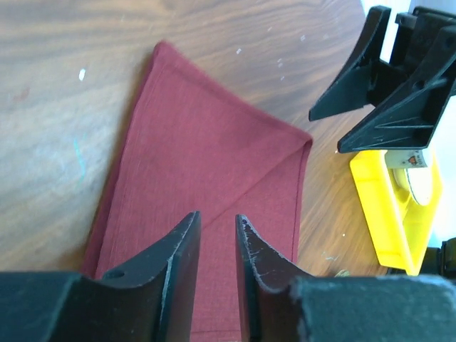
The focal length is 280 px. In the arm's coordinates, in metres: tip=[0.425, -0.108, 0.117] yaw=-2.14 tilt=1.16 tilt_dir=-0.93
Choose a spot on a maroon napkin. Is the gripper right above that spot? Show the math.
Maroon napkin: pixel (201, 151)
Where the gripper would land: (138, 221)
Gap right in the image ≈ 0.061 m
Gap up in the image ≈ 0.071 m
Image right, in the arm's axes = (cos(yaw), sin(yaw)) = (cos(-2.14), sin(-2.14)) = (-0.539, -0.842)
Image up, in the arm's axes = (-sin(yaw), cos(yaw)) = (0.842, -0.539)
Move = gap right × image right + gap up × image up = 0.061 × (-0.539, -0.842) + 0.071 × (0.842, -0.539) = (0.027, -0.090) m
Goal = tip + move = (0.425, -0.108) + (0.027, -0.090) = (0.452, -0.198) m
Distance to move = √(0.027² + (-0.090)²) = 0.094 m
Lined up (within 0.02 m)? 0.094 ≥ 0.02, so no
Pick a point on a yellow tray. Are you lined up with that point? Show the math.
Yellow tray: pixel (400, 224)
Where the gripper would land: (138, 221)
Gap right in the image ≈ 0.438 m
Gap up in the image ≈ 0.001 m
Image right, in the arm's axes = (cos(yaw), sin(yaw)) = (cos(-2.14), sin(-2.14)) = (-0.539, -0.842)
Image up, in the arm's axes = (-sin(yaw), cos(yaw)) = (0.842, -0.539)
Move = gap right × image right + gap up × image up = 0.438 × (-0.539, -0.842) + 0.001 × (0.842, -0.539) = (-0.235, -0.369) m
Goal = tip + move = (0.425, -0.108) + (-0.235, -0.369) = (0.190, -0.477) m
Distance to move = √((-0.235)² + (-0.369)²) = 0.437 m
Lined up (within 0.02 m)? 0.437 ≥ 0.02, so no
